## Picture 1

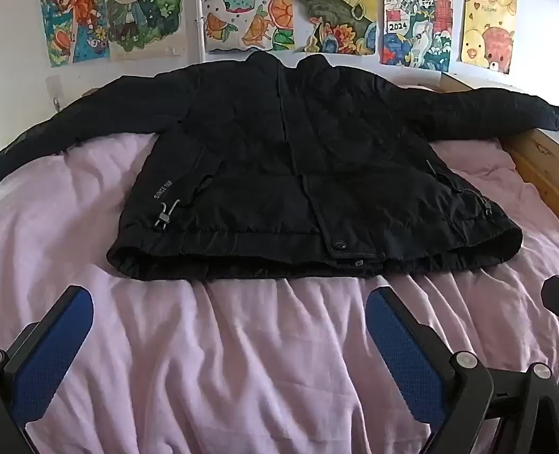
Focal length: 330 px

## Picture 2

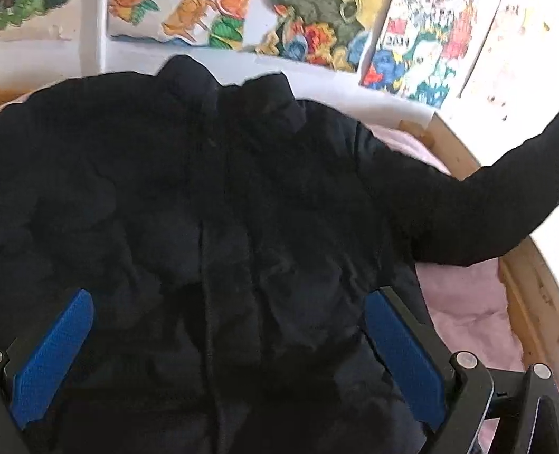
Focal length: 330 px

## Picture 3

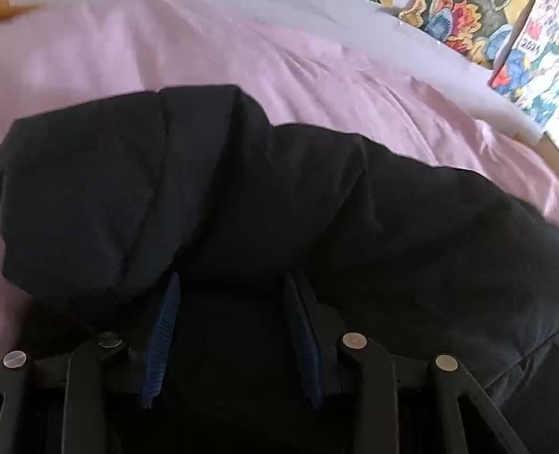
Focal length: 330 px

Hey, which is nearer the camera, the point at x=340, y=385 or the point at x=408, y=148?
Checking the point at x=340, y=385 against the point at x=408, y=148, the one with less depth is the point at x=340, y=385.

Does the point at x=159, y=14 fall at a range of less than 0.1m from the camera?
No

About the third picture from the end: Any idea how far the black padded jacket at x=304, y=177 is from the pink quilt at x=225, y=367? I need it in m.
Straight-line distance, the black padded jacket at x=304, y=177 to the pink quilt at x=225, y=367: 0.283m.

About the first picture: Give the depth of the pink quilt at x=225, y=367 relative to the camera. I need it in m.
The picture puts the pink quilt at x=225, y=367 at a depth of 0.238m.

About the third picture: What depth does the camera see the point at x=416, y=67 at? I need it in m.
The distance from the camera to the point at x=416, y=67 is 0.454m.

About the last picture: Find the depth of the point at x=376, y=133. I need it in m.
From where the picture was taken, the point at x=376, y=133 is about 0.283m away.

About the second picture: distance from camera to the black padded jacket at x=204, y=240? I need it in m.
In camera coordinates, the black padded jacket at x=204, y=240 has a depth of 0.349m.

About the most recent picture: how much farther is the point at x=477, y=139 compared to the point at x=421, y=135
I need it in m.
Behind the point at x=421, y=135, at a greater camera distance, sits the point at x=477, y=139, by 0.051m.

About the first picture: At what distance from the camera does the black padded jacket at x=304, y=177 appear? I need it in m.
The distance between the lens and the black padded jacket at x=304, y=177 is 0.446m.

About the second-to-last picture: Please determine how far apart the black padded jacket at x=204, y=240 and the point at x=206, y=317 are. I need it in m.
The direct distance between the black padded jacket at x=204, y=240 and the point at x=206, y=317 works out to 0.088m.

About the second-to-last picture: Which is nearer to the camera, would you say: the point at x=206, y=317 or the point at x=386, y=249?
Of the point at x=386, y=249 and the point at x=206, y=317, the one nearer the lens is the point at x=206, y=317.

